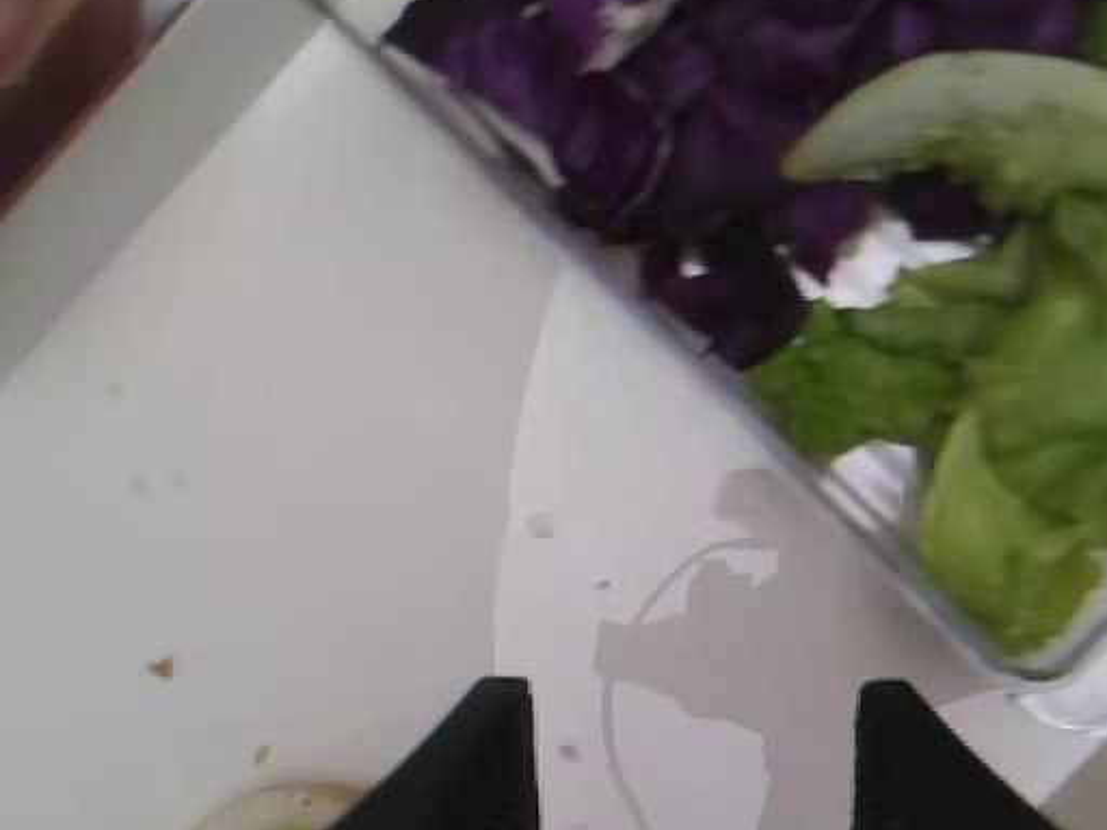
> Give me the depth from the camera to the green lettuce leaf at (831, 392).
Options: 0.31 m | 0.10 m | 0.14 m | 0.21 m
0.21 m
